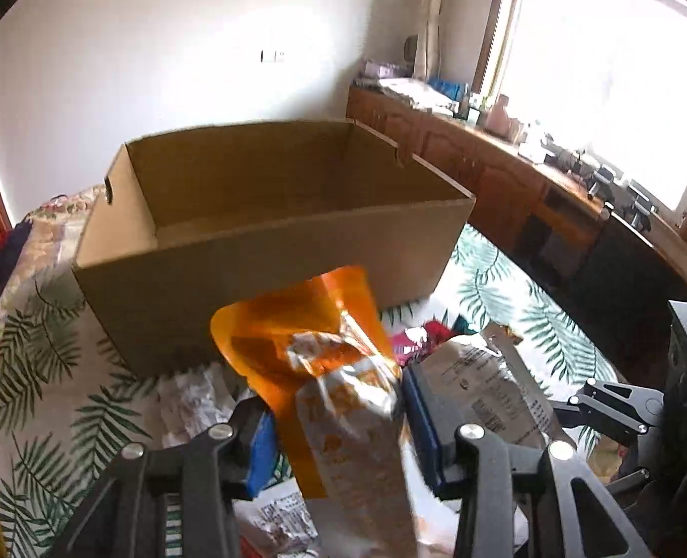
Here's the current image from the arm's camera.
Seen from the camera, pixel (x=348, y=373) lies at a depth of ten centimetres.
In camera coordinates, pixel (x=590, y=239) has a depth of ninety-three centimetres.
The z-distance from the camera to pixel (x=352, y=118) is two hundred five centimetres.
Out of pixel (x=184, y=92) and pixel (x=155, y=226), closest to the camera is pixel (x=155, y=226).
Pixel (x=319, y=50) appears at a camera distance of one hundred sixty-six centimetres.
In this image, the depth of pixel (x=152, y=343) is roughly nineteen centimetres.
